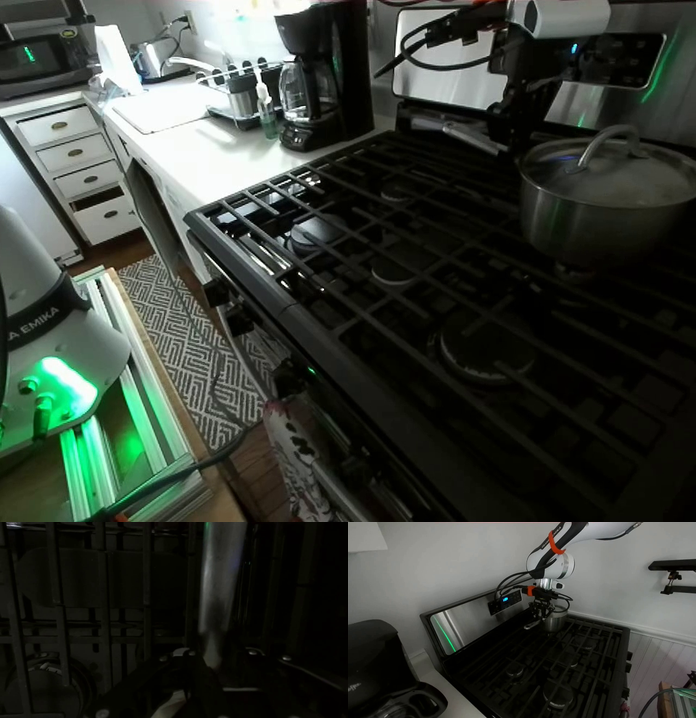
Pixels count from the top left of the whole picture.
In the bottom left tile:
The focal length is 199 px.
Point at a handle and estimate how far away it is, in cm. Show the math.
Pixel: (221, 576)
Endpoints: (200, 590), (234, 596)
Size in pixels = √((234 - 200)² + (596 - 590)²) = 35 px
True size ≈ 2.4 cm
Distance = focal length · true size / size in pixels = 199 · 2.4 / 35 = 13.6 cm
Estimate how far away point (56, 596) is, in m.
0.224
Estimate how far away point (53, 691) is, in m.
0.288
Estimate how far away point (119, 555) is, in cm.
24.5
